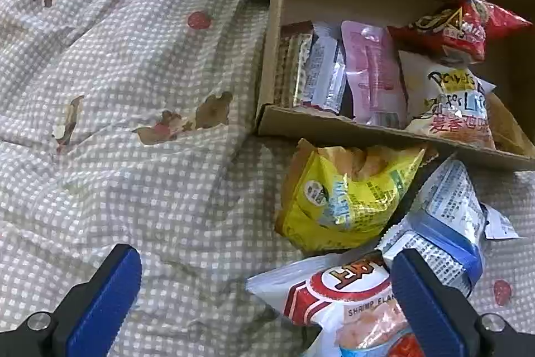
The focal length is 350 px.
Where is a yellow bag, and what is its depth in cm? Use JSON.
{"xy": [347, 196], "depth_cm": 18.1}
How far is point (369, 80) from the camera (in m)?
0.279
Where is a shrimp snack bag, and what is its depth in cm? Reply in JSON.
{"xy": [351, 328], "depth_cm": 15.5}
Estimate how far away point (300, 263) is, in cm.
19.6
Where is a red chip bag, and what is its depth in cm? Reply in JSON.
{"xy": [463, 19], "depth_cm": 22.6}
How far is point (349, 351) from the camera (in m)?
0.151
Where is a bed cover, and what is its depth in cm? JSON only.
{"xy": [106, 144], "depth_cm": 23.6}
